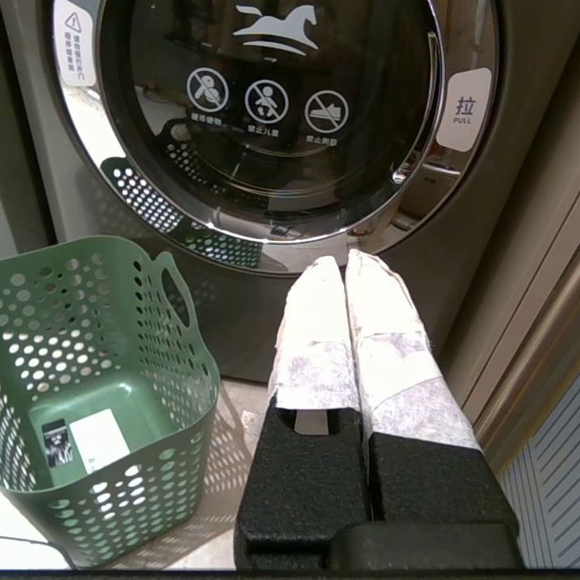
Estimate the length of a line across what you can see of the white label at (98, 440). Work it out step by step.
Physical span: about 7.2 cm
Edges: (78, 448), (120, 432)
Apparent span = sqrt((120 - 78)^2 + (448 - 432)^2) = 45 px
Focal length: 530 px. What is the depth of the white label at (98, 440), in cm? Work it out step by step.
Depth = focal length * physical span / apparent span = 530 * 7.2 / 45 = 84.8 cm
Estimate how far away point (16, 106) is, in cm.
75.0
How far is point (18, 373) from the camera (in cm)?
84.9
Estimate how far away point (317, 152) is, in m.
0.681
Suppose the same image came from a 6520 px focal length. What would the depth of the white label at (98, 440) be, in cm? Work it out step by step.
Depth = focal length * physical span / apparent span = 6520 * 7.2 / 45 = 1043.2 cm
